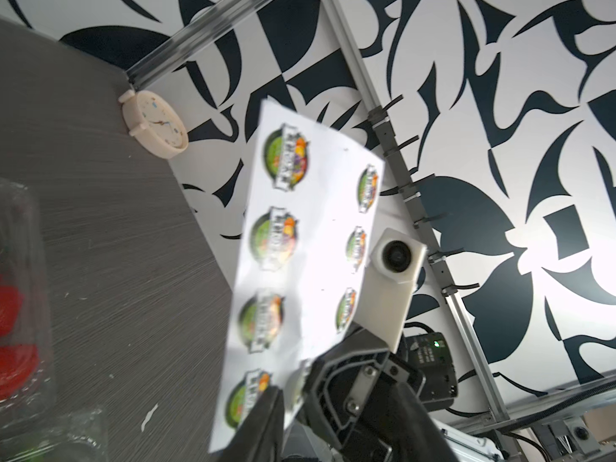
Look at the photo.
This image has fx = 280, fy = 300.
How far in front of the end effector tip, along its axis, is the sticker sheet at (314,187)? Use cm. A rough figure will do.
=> 5 centimetres
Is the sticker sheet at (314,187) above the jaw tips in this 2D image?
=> yes
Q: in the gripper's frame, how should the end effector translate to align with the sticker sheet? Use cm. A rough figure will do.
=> left: 1 centimetre, up: 6 centimetres
